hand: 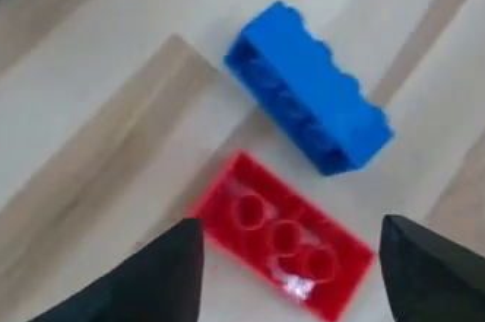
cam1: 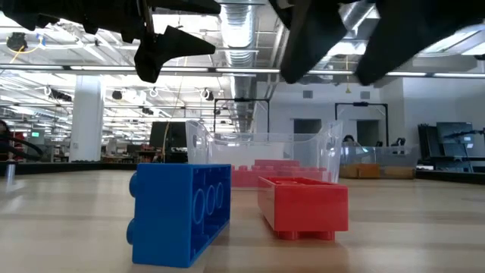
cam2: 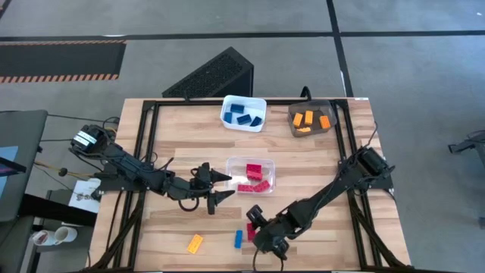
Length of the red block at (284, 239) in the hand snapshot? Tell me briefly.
Roughly 0.064 metres at its longest.
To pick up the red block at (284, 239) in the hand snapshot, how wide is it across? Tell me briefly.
About 0.030 metres.
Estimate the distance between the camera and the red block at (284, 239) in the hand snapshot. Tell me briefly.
0.166 metres, roughly.
